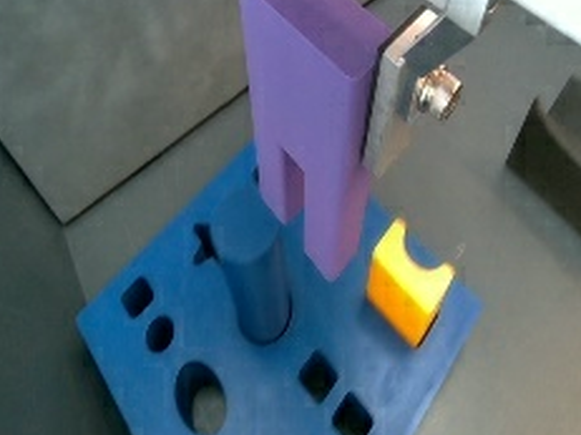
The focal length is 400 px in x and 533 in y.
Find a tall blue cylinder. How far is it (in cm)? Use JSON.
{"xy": [245, 235], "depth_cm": 22.7}
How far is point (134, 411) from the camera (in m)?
0.28
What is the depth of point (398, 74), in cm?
10.8
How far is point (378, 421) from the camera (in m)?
0.27
